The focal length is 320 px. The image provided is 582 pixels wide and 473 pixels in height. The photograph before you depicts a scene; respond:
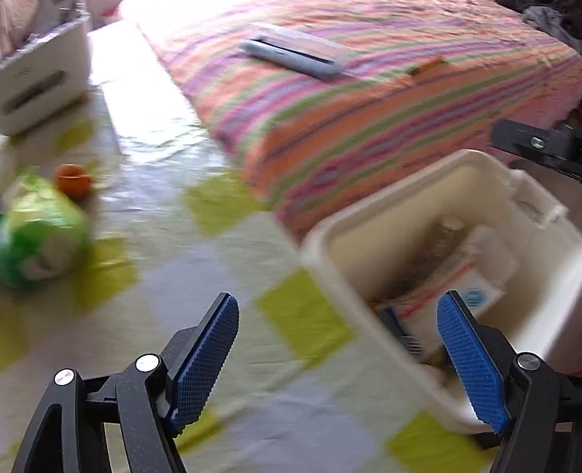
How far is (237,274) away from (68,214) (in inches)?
5.61

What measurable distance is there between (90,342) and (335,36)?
52.0 cm

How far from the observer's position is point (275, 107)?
0.32m

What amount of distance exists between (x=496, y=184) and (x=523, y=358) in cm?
26.0

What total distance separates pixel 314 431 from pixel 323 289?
8.6cm

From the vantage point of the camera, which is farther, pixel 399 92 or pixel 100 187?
pixel 399 92

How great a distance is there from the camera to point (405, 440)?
0.448 ft

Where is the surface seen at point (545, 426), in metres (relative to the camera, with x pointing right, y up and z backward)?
(0.051, -0.042, -0.042)

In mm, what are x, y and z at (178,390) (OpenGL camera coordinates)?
(-30, -39, -72)

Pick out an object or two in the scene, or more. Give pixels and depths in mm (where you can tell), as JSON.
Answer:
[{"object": "worktop", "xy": [283, 423], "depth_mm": 148}, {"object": "green packet", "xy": [32, 241]}]

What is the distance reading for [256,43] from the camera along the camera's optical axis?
0.39 metres

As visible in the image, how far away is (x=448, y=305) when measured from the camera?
102mm

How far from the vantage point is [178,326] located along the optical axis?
0.596 ft

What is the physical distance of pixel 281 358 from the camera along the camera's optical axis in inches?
6.69

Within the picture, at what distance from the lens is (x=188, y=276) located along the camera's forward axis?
203mm

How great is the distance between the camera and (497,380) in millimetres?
63

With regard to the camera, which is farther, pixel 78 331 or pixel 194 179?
pixel 194 179

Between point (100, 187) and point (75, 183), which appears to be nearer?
point (75, 183)
